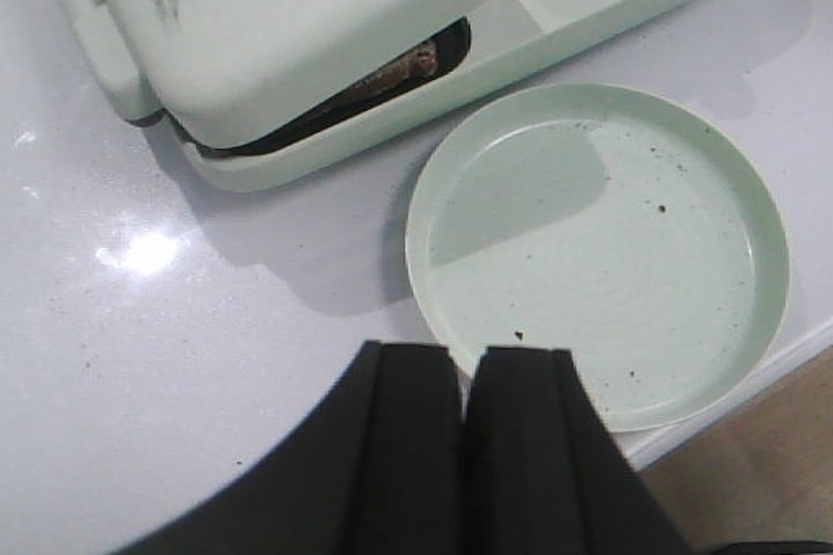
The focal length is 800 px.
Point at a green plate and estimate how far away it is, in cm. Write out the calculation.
Location: (598, 250)
Endpoints: (418, 176), (782, 323)
Size in pixels = sqrt((782 - 418)**2 + (323 - 176)**2) = 393 px
Real size ~ 18.7 cm
Depth = focal length * real size / size in pixels = 800 * 18.7 / 393 = 38.1 cm
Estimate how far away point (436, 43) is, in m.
0.39
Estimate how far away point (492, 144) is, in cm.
42.5
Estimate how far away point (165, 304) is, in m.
0.39
